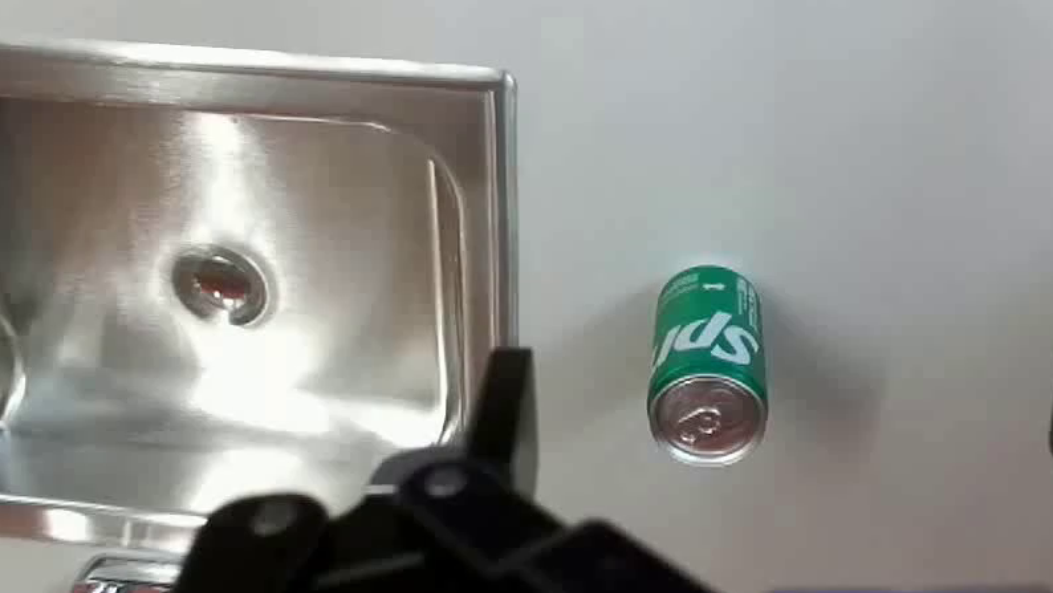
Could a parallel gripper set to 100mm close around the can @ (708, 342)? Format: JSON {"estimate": true}
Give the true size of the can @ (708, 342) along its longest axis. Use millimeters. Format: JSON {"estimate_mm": 106}
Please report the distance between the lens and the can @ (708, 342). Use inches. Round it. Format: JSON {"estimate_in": 19}
